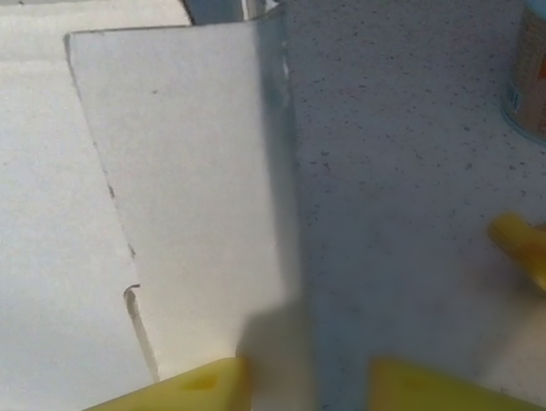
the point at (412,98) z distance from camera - 0.283 meters.
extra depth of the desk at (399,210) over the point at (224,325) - 0.126 meters.
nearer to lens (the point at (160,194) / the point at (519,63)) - The point at (160,194).
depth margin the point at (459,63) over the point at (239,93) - 0.238 meters.
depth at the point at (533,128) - 0.239 meters.
